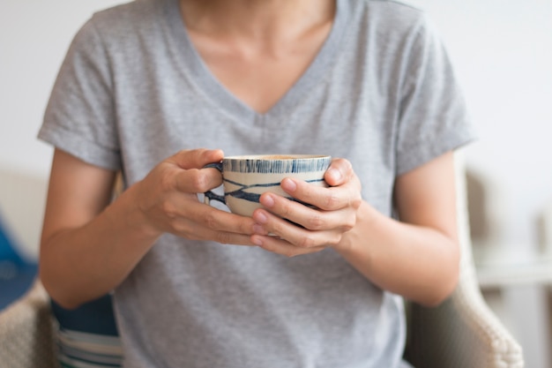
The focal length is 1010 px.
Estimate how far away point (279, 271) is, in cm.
118.9
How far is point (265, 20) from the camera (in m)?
1.235
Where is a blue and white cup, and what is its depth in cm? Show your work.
Pixel: (264, 177)
Opposite edges: (205, 193), (331, 161)
Span in the image = sqrt((331 - 205)^2 + (193 - 161)^2) = 130 px
Actual span ≈ 12.0 cm
Depth = focal length * actual span / span in the image = 1010 * 12.0 / 130 = 93.2 cm
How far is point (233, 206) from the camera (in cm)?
95.9
